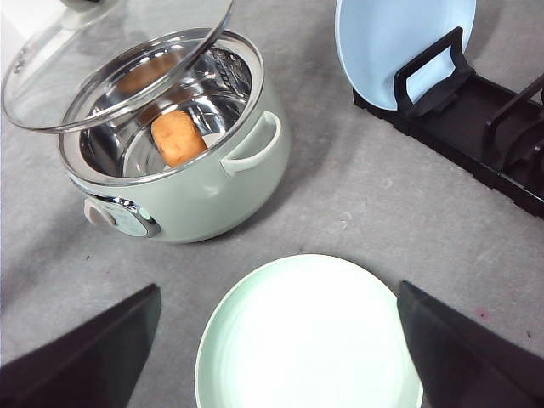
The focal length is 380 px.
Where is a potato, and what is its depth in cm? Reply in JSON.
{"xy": [179, 138], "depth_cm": 43.4}
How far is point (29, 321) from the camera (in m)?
0.461
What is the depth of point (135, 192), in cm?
36.0
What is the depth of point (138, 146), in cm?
47.1
